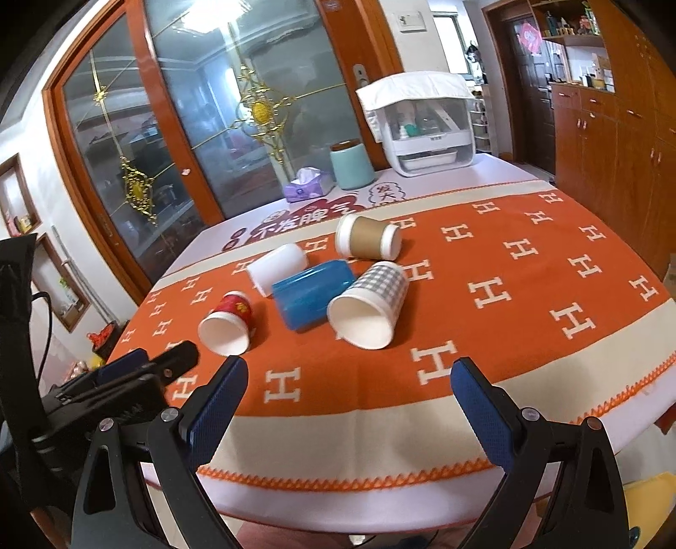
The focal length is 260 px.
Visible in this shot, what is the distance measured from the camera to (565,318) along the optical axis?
0.734 ft

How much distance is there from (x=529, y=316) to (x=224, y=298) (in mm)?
408

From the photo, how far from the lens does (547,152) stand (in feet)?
6.746

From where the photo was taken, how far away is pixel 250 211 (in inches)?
35.12

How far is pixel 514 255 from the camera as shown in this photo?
328mm

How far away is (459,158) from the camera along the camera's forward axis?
0.640m

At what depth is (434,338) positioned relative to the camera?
0.272 meters

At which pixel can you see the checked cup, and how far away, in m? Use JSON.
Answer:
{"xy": [369, 303], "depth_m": 0.248}

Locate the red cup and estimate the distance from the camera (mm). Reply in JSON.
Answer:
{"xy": [227, 323], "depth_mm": 320}

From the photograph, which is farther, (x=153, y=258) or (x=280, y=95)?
(x=153, y=258)

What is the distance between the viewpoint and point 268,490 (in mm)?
185

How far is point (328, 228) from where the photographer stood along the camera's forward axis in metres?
0.554

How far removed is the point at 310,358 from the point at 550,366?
0.890 feet

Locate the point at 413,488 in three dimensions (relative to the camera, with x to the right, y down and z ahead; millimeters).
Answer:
(52, 163, 162)

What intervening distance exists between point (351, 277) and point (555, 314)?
0.260 metres

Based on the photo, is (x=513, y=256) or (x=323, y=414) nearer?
(x=323, y=414)

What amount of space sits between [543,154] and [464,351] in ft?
11.074

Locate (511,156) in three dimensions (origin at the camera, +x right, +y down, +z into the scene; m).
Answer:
(2.146, -1.783, 2.622)

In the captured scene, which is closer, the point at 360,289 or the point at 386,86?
the point at 360,289
